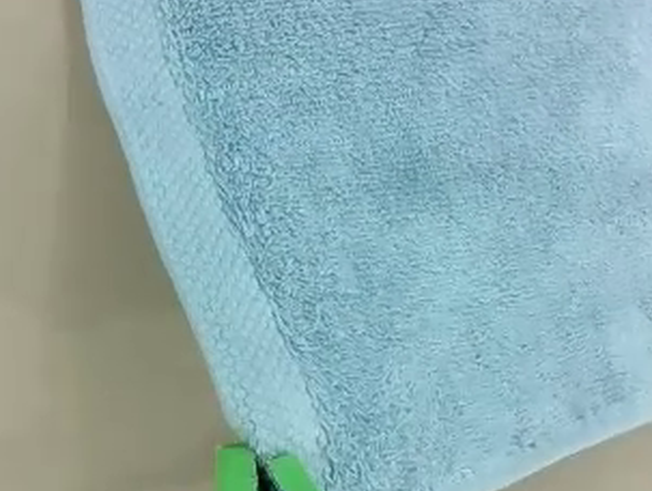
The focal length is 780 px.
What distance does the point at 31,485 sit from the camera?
0.661 feet

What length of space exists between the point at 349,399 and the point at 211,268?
50 millimetres

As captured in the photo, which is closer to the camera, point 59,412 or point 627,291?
point 59,412

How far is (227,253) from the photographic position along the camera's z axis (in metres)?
0.193

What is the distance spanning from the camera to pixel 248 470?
0.452 feet

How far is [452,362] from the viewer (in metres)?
0.213

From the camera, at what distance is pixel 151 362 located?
0.201m

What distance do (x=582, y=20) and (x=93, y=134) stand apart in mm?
135

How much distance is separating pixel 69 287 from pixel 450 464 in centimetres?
11.7

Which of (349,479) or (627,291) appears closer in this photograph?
(349,479)

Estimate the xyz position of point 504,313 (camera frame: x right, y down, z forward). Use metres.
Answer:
(0.050, 0.019, 0.214)

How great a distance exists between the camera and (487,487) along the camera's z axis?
8.78 inches

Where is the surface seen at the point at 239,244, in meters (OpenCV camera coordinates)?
(-0.021, 0.000, 0.194)

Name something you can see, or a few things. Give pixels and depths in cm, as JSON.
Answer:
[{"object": "towel", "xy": [504, 67], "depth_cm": 20.1}]

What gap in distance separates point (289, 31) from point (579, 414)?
0.465 feet

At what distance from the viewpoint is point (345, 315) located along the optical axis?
0.657 ft

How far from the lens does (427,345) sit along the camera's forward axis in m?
0.209
